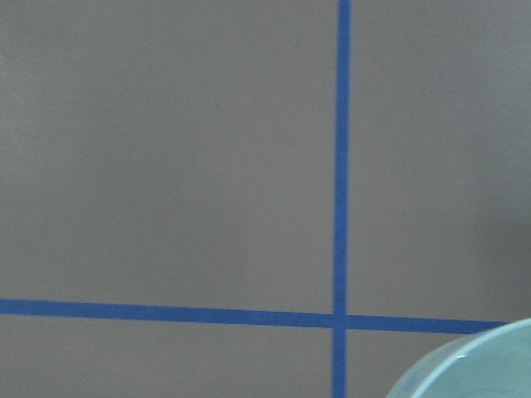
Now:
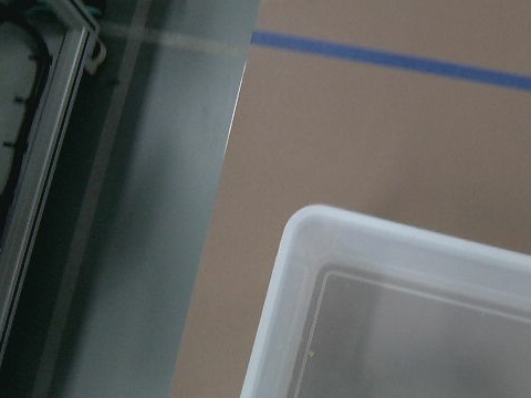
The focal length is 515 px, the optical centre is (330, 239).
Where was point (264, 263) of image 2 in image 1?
out of view
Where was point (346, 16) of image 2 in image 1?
out of view
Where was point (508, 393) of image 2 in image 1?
out of view
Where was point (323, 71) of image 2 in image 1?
out of view
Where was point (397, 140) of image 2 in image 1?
out of view
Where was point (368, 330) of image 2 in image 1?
out of view
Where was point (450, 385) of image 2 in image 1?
out of view
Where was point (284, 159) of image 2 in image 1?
out of view
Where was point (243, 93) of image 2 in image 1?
out of view
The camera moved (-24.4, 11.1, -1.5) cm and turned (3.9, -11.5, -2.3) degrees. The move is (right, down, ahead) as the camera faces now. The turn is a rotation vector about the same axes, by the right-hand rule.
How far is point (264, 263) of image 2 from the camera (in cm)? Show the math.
In image 1: out of view, so can't triangulate
Estimated depth ~ 36.0 cm
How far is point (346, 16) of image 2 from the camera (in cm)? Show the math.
In image 1: out of view, so can't triangulate
Estimated depth ~ 40.0 cm
